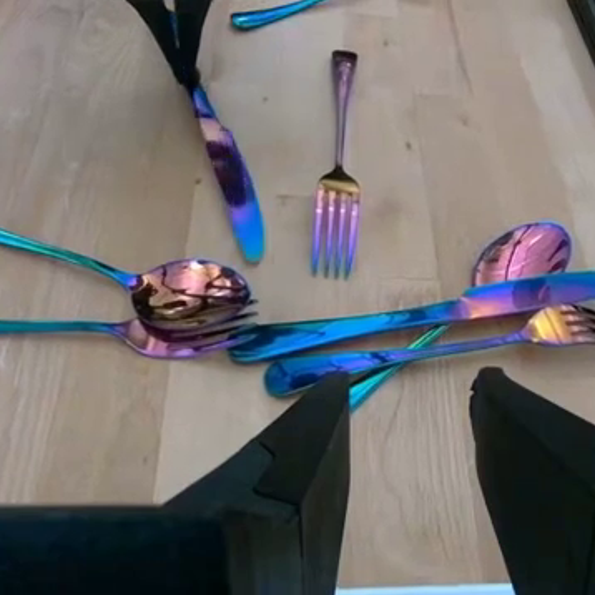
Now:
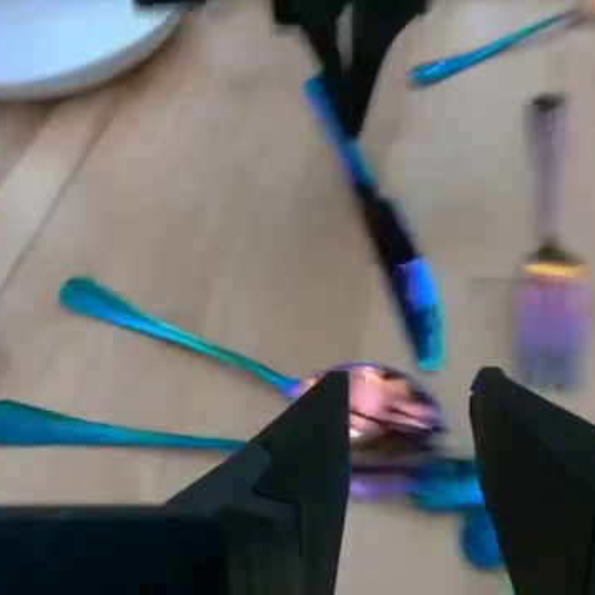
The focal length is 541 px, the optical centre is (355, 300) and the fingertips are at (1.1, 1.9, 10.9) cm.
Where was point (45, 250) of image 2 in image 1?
out of view
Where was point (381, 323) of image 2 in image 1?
[205, 228]
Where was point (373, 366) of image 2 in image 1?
[200, 260]
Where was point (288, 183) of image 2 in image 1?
[118, 108]
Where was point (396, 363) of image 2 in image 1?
[219, 258]
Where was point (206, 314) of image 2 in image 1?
[44, 223]
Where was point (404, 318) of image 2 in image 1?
[229, 224]
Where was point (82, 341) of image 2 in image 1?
out of view
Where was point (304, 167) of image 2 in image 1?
[134, 95]
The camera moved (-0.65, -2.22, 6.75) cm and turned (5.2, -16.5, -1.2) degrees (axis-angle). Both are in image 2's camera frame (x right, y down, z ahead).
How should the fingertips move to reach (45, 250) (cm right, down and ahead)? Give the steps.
In image 1: out of view, so can't triangulate
Depth by eye ~ 29.1 cm
Right of the camera = (x - centre x) * depth / focal length = (45 - 355) * 29.1 / 541 = -16.7 cm
Down from the camera = (y - centre y) * depth / focal length = (250 - 300) * 29.1 / 541 = -2.7 cm
Offset = (right, down, depth) - fingertips = (-16.7, -2.7, 29.1) - (1.1, 1.9, 10.9) = (-17.8, -4.6, 18.2) cm
Would the fingertips close on that exact spot? no
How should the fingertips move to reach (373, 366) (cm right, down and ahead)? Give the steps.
In image 1: (200, 260)
Lens distortion: small
With the camera's turn undone = (200, 260) rotated by (-5.2, 16.5, 1.2) degrees = (360, 309)
Disparity in y = 309 - 366 = -57 px
Pixels from centre = 309 - 300 = 9 px
Depth = (focal length * move down - pixels from centre * move ahead) / disparity = (541 * (-2.22) - 9 * 6.75) / (-57) = (-1201.02 - 60.75) / (-57) = -1261.77 / (-57) = 22.1 cm
Right of the camera = (x - centre x) * depth / focal length = (373 - 355) * 22.1 / 541 = 0.7 cm
Down from the camera = (y - centre y) * depth / focal length = (366 - 300) * 22.1 / 541 = 2.7 cm
Offset = (right, down, depth) - fingertips = (0.7, 2.7, 22.1) - (1.1, 1.9, 10.9) = (-0.4, 0.8, 11.2) cm
Would the fingertips close on that exact spot? no
